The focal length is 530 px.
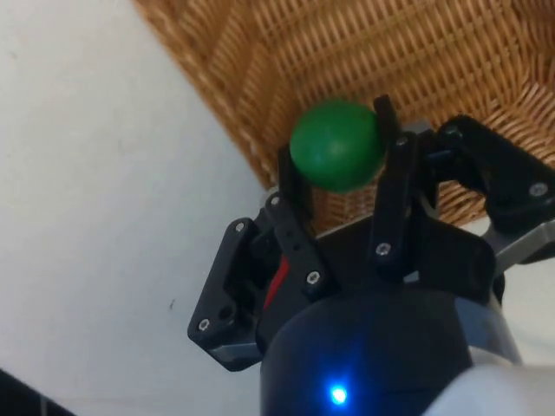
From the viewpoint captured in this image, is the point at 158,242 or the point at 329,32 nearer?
the point at 329,32

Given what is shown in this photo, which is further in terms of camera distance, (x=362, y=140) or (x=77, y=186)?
(x=77, y=186)

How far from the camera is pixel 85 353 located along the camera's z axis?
538 mm

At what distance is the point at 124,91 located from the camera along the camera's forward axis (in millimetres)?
337

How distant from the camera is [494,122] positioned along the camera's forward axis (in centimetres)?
31.9

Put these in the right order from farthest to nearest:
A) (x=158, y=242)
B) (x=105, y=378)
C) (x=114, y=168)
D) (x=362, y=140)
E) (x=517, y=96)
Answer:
(x=105, y=378) → (x=158, y=242) → (x=114, y=168) → (x=517, y=96) → (x=362, y=140)

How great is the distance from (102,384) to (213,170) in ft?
1.083

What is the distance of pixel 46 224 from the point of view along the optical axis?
41.9cm

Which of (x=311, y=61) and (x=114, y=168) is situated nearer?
(x=311, y=61)

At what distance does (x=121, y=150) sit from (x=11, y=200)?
0.347 feet

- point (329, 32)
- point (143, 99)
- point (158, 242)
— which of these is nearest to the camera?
point (329, 32)

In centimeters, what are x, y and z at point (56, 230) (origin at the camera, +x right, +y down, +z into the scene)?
(-17.7, 1.1, 42.2)

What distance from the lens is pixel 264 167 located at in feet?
0.950

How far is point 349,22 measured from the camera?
28.5 cm

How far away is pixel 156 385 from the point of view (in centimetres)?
57.6

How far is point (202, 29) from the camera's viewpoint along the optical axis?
0.255m

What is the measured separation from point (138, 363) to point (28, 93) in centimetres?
31.1

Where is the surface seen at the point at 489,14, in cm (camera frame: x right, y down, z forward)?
(11.1, -10.7, 28.0)

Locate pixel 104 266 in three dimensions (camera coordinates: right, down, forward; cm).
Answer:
(-14.8, 4.2, 44.9)

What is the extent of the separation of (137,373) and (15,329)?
12.8cm

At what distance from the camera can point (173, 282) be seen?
0.460 m

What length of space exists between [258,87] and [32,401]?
20.04 inches

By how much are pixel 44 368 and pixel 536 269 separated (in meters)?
0.489
